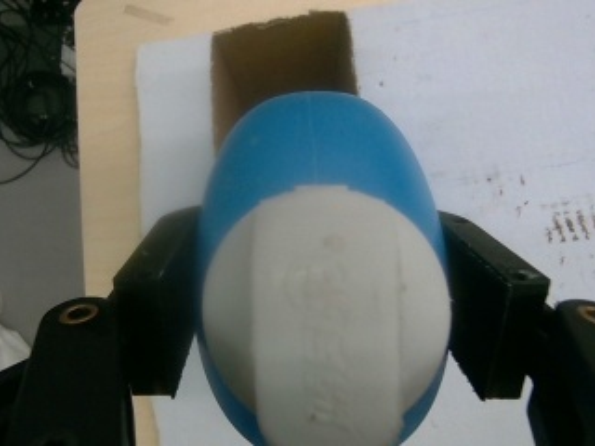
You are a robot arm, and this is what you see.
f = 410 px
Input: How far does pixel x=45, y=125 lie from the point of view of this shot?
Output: 1169 mm
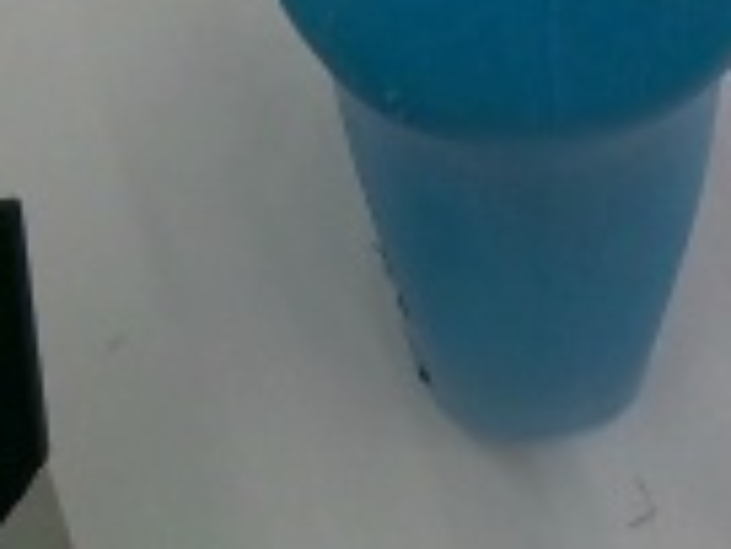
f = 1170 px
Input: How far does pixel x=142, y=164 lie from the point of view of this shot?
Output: 256 mm
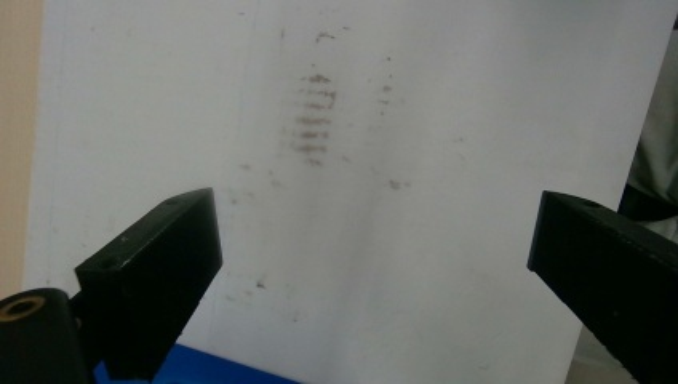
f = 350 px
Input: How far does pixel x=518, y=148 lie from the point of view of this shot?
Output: 261 mm
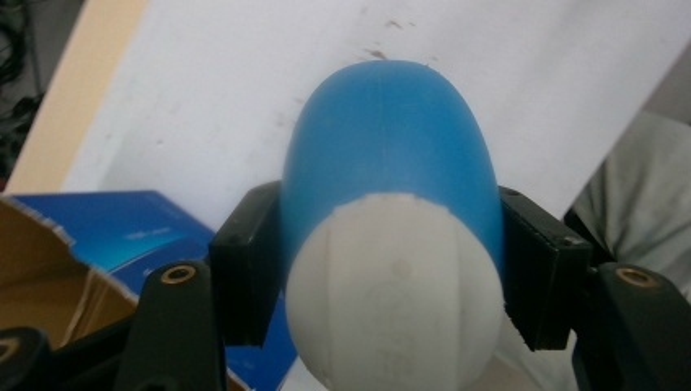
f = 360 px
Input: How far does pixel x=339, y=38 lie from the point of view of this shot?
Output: 368 mm
